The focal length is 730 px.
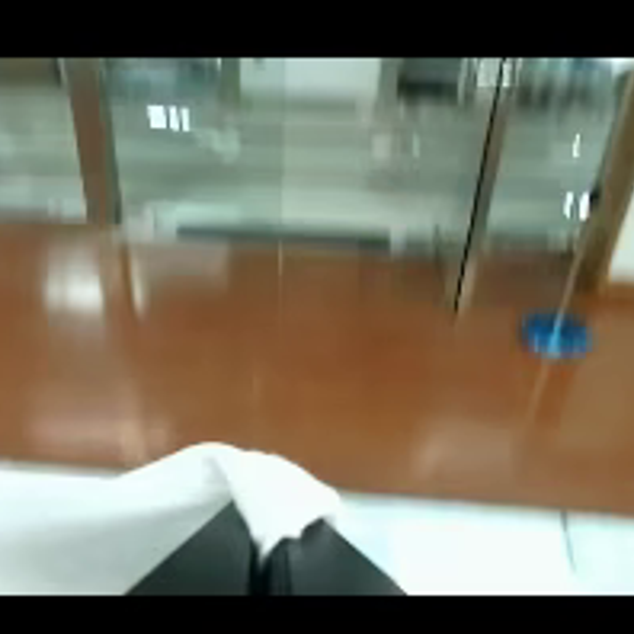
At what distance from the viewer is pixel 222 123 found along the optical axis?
5.766 ft

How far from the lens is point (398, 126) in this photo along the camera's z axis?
172.0cm

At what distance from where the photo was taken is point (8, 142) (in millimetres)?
1785

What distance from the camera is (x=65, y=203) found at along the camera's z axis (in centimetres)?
177.8

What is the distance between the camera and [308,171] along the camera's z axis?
5.883 ft

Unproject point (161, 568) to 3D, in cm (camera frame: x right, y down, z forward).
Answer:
(-3.0, 4.8, 13.6)

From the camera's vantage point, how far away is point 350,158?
177.2 cm

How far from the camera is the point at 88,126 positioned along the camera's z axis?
1.753 meters

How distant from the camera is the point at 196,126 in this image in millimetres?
1764

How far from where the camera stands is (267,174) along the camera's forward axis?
1800mm
